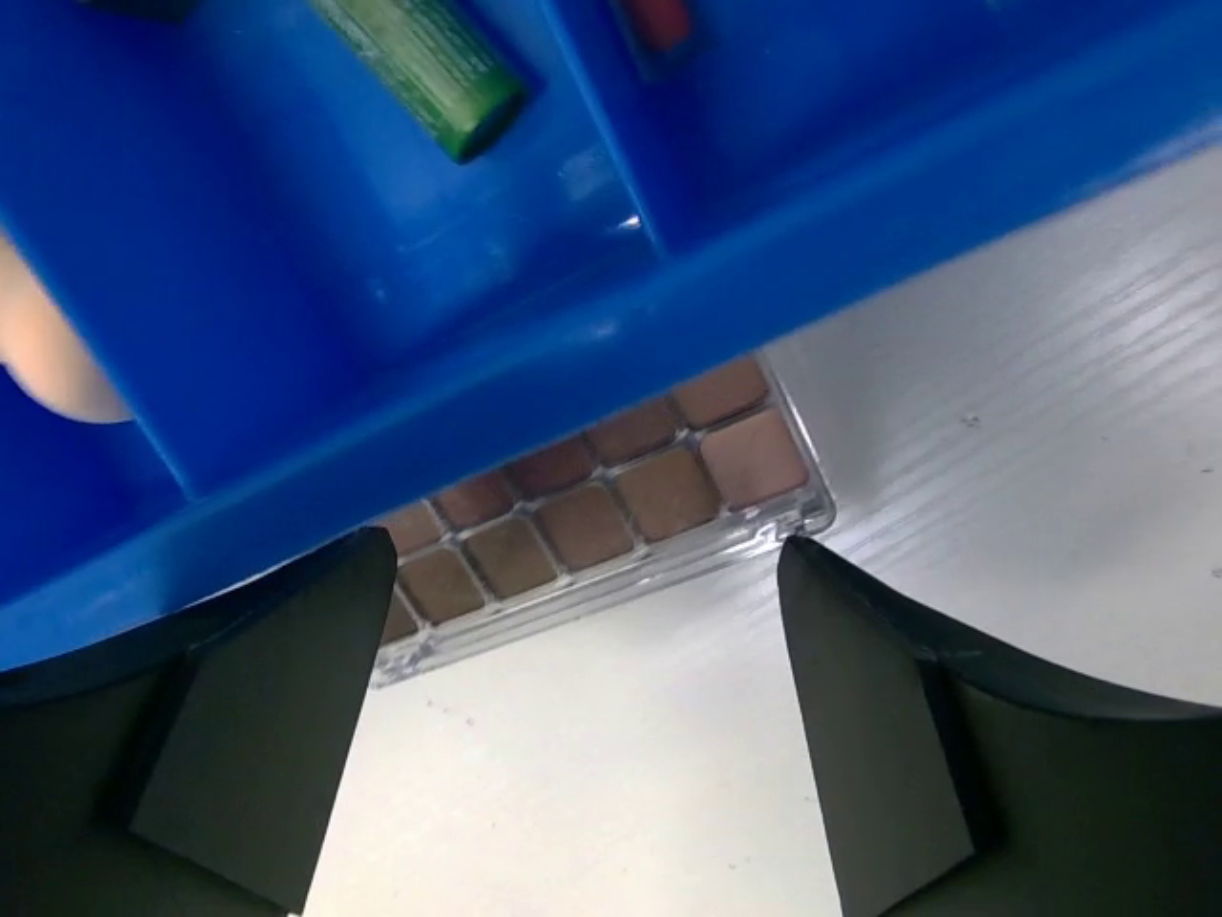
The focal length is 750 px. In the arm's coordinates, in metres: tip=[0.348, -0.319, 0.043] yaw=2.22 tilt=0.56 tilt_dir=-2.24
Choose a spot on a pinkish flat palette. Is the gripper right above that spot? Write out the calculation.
Pinkish flat palette: at (611, 507)
Spot straight below the gripper: (600, 504)
Gap right in the picture ≈ 0.003 m
Gap up in the picture ≈ -0.001 m
Picture right, in the arm's axes = (cos(yaw), sin(yaw)) = (cos(2.22), sin(2.22)) = (-0.605, 0.797)
Picture up, in the arm's axes = (-sin(yaw), cos(yaw)) = (-0.797, -0.605)
Move = gap right * picture right + gap up * picture up = 0.003 * (-0.605, 0.797) + (-0.001) * (-0.797, -0.605) = (-0.001, 0.003) m
Goal = tip + move = (0.348, -0.319) + (-0.001, 0.003) = (0.347, -0.316) m
Length of the move = sqrt((-0.001)^2 + 0.003^2) = 0.003 m
Lined up (within 0.02 m)? 0.003 < 0.02, so yes
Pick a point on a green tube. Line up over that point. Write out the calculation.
Green tube: at (421, 60)
Spot straight below the gripper: (600, 504)
Gap right in the picture ≈ -0.026 m
Gap up in the picture ≈ 0.088 m
Picture right, in the arm's axes = (cos(yaw), sin(yaw)) = (cos(2.22), sin(2.22)) = (-0.605, 0.797)
Picture up, in the arm's axes = (-sin(yaw), cos(yaw)) = (-0.797, -0.605)
Move = gap right * picture right + gap up * picture up = -0.026 * (-0.605, 0.797) + 0.088 * (-0.797, -0.605) = (-0.054, -0.074) m
Goal = tip + move = (0.348, -0.319) + (-0.054, -0.074) = (0.294, -0.393) m
Length of the move = sqrt((-0.054)^2 + (-0.074)^2) = 0.092 m
Lined up to begin with (within 0.02 m)? 0.092 >= 0.02, so no
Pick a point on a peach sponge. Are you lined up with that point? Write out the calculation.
Peach sponge: at (48, 344)
Spot straight below the gripper: (600, 504)
Gap right in the picture ≈ -0.094 m
Gap up in the picture ≈ 0.040 m
Picture right, in the arm's axes = (cos(yaw), sin(yaw)) = (cos(2.22), sin(2.22)) = (-0.605, 0.797)
Picture up, in the arm's axes = (-sin(yaw), cos(yaw)) = (-0.797, -0.605)
Move = gap right * picture right + gap up * picture up = -0.094 * (-0.605, 0.797) + 0.040 * (-0.797, -0.605) = (0.025, -0.099) m
Goal = tip + move = (0.348, -0.319) + (0.025, -0.099) = (0.373, -0.418) m
Length of the move = sqrt(0.025^2 + (-0.099)^2) = 0.102 m
Lined up (within 0.02 m)? 0.102 >= 0.02, so no
